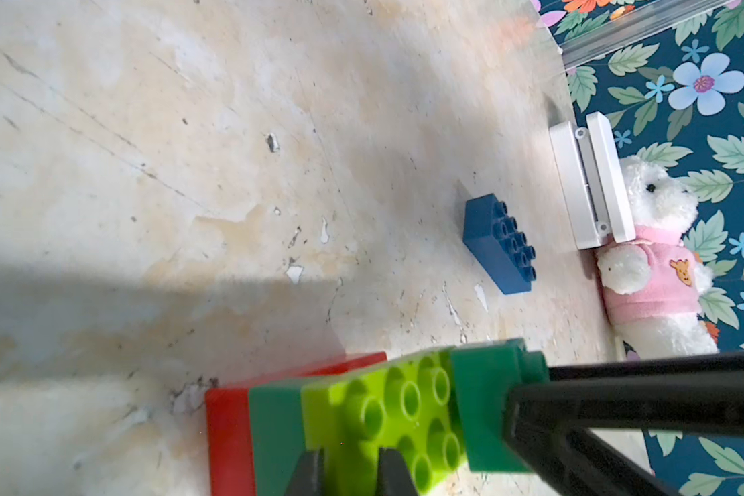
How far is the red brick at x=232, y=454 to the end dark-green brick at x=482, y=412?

0.063 m

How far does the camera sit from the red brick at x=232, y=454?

0.108 m

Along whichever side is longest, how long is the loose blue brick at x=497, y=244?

0.068 m

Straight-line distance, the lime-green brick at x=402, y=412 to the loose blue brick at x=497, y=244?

0.176 m

